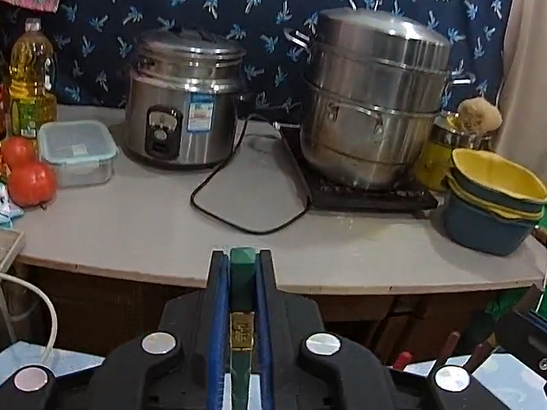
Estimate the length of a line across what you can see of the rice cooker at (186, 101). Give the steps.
Actual span ~ 22.0 cm
Opposite edges: (128, 94), (236, 107)
Span in the image = sqrt((236 - 128)**2 + (107 - 94)**2) = 109 px
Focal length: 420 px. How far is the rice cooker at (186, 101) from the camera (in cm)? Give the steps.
Depth = focal length * actual span / span in the image = 420 * 22.0 / 109 = 84.8 cm
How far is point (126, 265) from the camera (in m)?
0.57
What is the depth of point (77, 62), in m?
1.07
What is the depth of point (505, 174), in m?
0.79
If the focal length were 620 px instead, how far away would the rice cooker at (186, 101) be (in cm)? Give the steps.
Depth = focal length * actual span / span in the image = 620 * 22.0 / 109 = 125.1 cm
